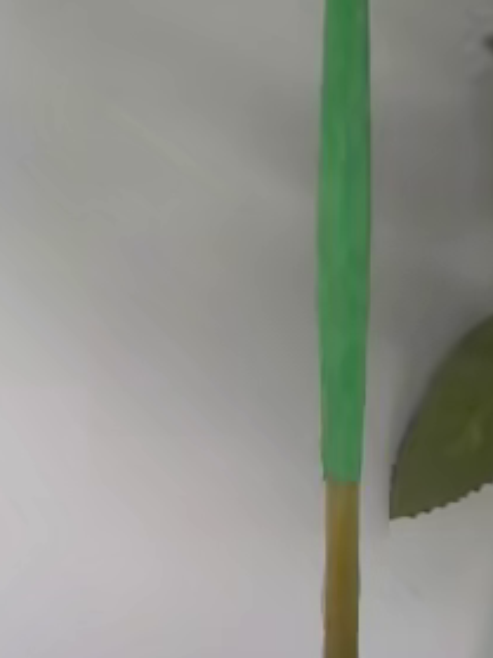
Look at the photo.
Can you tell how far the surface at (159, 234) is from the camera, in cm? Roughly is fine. 20 cm
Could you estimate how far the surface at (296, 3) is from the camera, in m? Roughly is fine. 0.20 m
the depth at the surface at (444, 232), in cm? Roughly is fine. 21 cm
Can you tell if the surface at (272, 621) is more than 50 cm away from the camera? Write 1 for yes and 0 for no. 0
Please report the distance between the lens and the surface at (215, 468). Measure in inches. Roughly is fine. 8 in
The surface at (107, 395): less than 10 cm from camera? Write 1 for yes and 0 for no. 0
